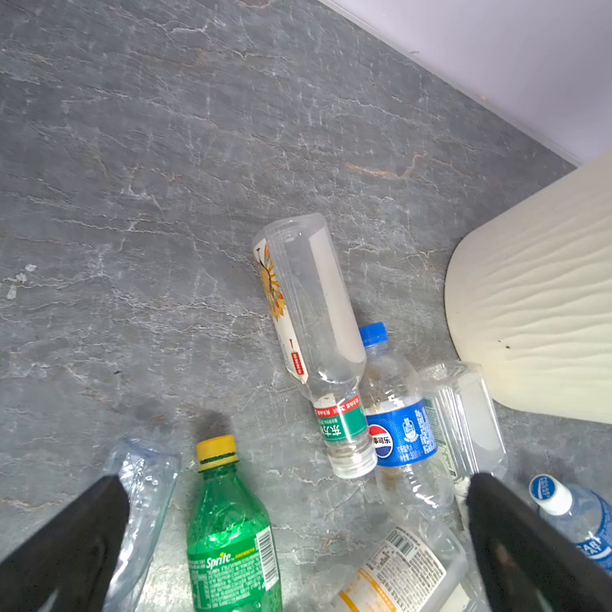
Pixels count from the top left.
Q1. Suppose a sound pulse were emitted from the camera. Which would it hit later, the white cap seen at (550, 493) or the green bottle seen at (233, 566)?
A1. The white cap

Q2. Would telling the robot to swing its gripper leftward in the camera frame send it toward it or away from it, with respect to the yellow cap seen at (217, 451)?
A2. Toward it

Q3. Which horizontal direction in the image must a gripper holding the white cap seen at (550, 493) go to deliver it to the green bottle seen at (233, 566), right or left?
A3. Left

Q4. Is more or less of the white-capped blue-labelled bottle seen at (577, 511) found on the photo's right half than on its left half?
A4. More

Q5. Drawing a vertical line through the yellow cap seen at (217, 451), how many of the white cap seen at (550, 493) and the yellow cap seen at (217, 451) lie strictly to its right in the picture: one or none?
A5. One

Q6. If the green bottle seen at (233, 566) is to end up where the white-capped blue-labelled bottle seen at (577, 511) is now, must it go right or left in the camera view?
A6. Right

